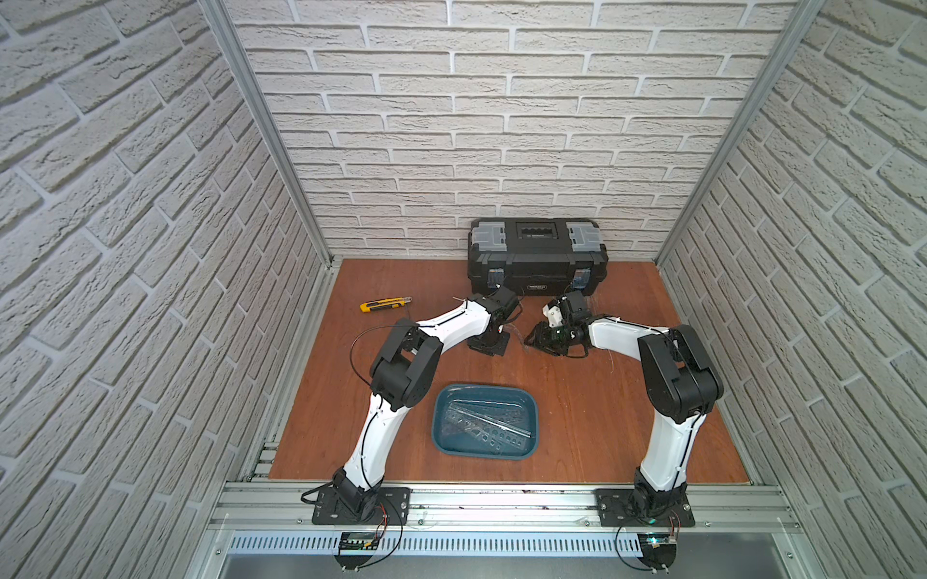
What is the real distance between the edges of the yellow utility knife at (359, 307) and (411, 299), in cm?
16.2
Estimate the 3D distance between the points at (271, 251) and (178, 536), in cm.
63.5
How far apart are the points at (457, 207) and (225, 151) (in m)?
0.599
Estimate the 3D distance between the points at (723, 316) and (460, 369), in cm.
73.2
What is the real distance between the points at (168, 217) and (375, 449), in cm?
54.7
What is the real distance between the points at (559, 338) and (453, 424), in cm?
34.0
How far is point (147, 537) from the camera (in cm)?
59.3
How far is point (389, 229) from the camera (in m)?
1.172
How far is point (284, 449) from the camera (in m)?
0.839
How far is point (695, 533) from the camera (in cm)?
72.8
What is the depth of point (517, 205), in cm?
110.4
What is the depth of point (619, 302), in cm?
112.4
